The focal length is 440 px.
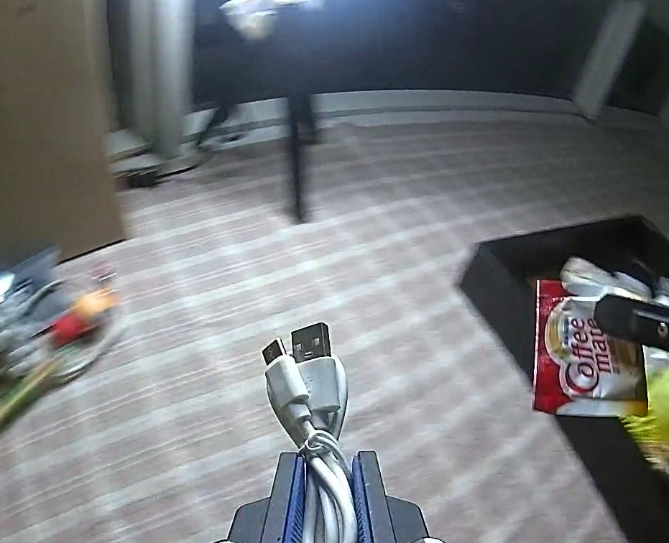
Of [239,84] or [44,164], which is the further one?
[239,84]

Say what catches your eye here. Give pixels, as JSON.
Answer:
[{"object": "coiled white USB cable", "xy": [315, 408]}]

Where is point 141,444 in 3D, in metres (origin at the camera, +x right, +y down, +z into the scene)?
(-0.108, 0.092, 0.215)

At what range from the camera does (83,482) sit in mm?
193

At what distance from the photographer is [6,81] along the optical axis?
0.226 metres

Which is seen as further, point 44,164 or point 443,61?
point 443,61

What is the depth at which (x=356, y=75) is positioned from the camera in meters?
0.574

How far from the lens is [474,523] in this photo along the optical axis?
0.209 m

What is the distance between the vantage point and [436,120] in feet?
1.905

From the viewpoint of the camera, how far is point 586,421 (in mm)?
255

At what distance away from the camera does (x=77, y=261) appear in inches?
11.92

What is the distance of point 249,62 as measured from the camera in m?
0.409

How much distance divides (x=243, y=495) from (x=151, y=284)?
0.541 feet

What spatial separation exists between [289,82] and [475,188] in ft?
0.751

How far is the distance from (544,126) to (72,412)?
77.1cm

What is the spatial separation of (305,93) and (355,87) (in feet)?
0.834

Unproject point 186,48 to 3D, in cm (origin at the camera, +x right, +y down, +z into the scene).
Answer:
(-14.2, -22.6, 38.2)

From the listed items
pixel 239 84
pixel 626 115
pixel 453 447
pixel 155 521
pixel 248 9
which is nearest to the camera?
pixel 155 521
